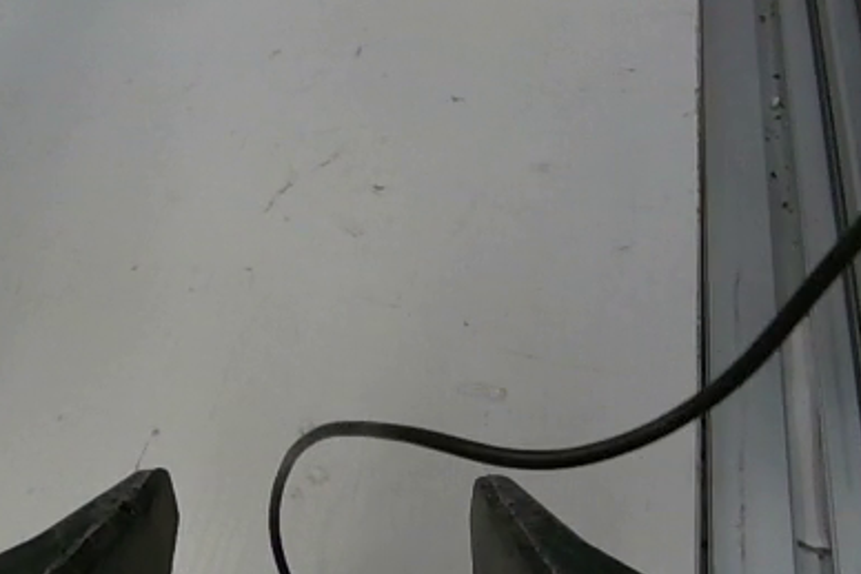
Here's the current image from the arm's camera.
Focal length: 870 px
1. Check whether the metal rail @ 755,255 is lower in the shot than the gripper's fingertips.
No.
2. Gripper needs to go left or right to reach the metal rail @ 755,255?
That's right.
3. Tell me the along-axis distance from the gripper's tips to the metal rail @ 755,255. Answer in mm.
124 millimeters or so.
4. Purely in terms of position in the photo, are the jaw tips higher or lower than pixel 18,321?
In the photo, the jaw tips appear lower than pixel 18,321.
